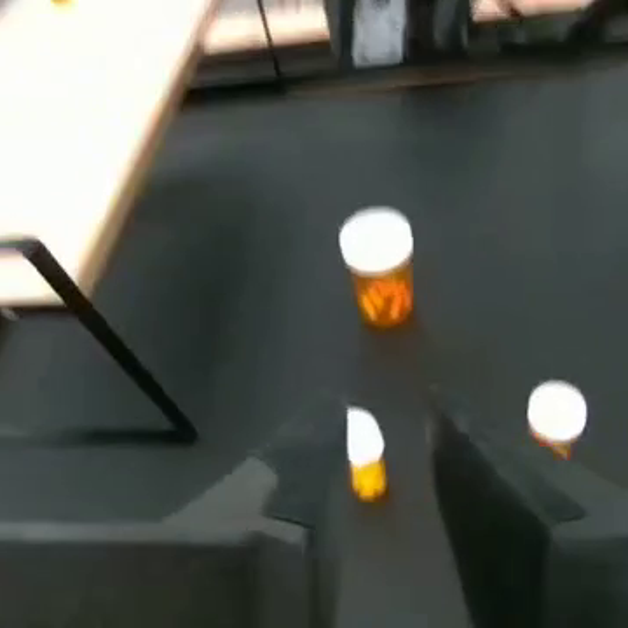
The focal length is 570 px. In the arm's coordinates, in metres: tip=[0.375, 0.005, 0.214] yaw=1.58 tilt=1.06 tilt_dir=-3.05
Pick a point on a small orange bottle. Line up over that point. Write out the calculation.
Small orange bottle: pixel (365, 456)
Going straight down, the gripper lands: below the image
Gap right in the image ≈ -0.019 m
Gap up in the image ≈ 0.074 m
Image right, in the arm's axes = (cos(yaw), sin(yaw)) = (cos(1.58), sin(1.58)) = (-0.009, 1.000)
Image up, in the arm's axes = (-sin(yaw), cos(yaw)) = (-1.000, -0.009)
Move = gap right × image right + gap up × image up = -0.019 × (-0.009, 1.000) + 0.074 × (-1.000, -0.009) = (-0.074, -0.020) m
New position = tip + move = (0.375, 0.005) + (-0.074, -0.020) = (0.301, -0.015) m
Length of the move = √((-0.074)² + (-0.020)²) = 0.077 m
Lined up before moving (within 0.02 m)? 0.077 ≥ 0.02, so no
